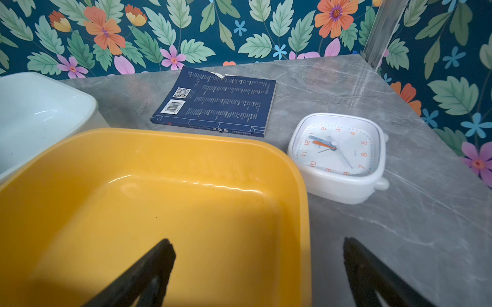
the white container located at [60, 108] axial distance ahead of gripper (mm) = 227
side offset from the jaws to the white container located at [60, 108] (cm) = 33.4 to the left
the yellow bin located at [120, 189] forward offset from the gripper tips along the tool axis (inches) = 4.0
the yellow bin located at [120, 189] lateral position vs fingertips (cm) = 16.3 to the left
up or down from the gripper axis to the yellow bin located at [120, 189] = down
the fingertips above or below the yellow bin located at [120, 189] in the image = below
